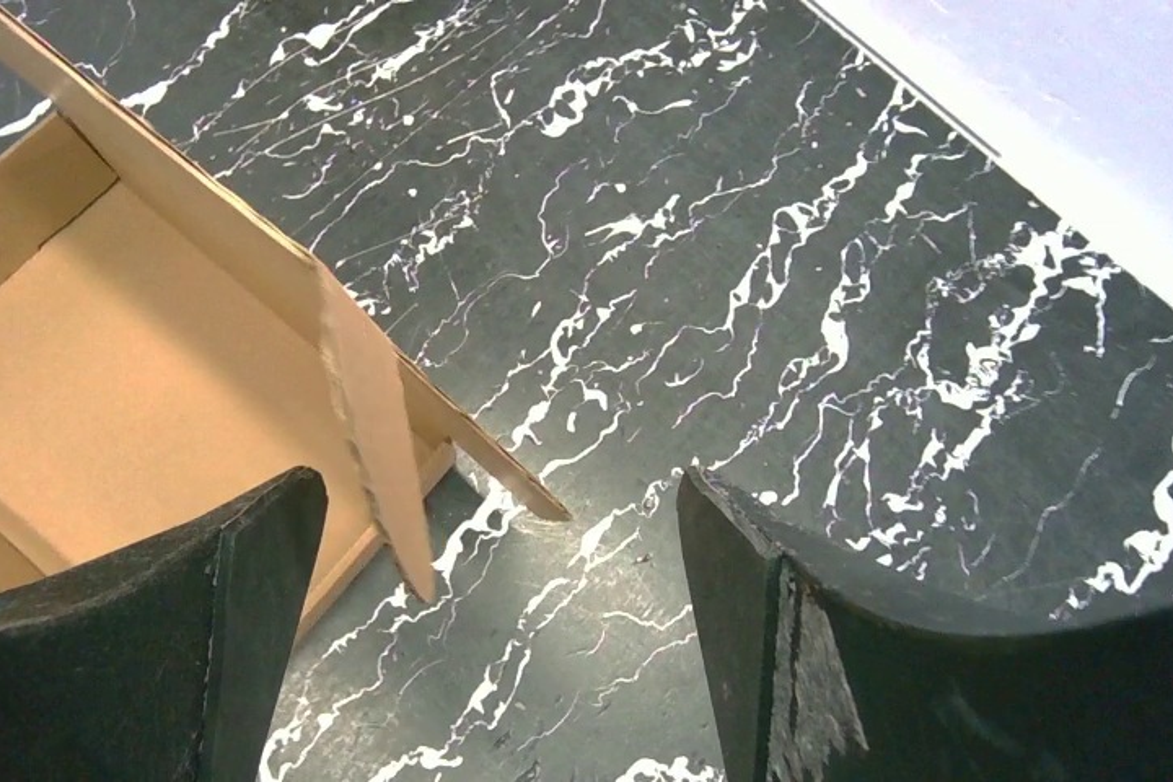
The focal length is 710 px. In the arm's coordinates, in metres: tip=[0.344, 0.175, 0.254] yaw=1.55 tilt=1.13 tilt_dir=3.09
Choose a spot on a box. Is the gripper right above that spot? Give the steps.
Box: at (113, 354)
Going straight down, the gripper lands at: (484, 545)
Offset right in the picture ≈ -0.203 m
Offset up in the picture ≈ 0.103 m
Picture right, in the arm's axes = (cos(yaw), sin(yaw)) = (cos(1.55), sin(1.55)) = (0.021, 1.000)
Picture up, in the arm's axes = (-sin(yaw), cos(yaw)) = (-1.000, 0.021)
Move = offset right × picture right + offset up × picture up = -0.203 × (0.021, 1.000) + 0.103 × (-1.000, 0.021) = (-0.107, -0.201) m
Goal = tip + move = (0.344, 0.175) + (-0.107, -0.201) = (0.237, -0.026) m
Length of the move = √((-0.107)² + (-0.201)²) = 0.228 m
Lined up (within 0.02 m)? 0.228 ≥ 0.02, so no
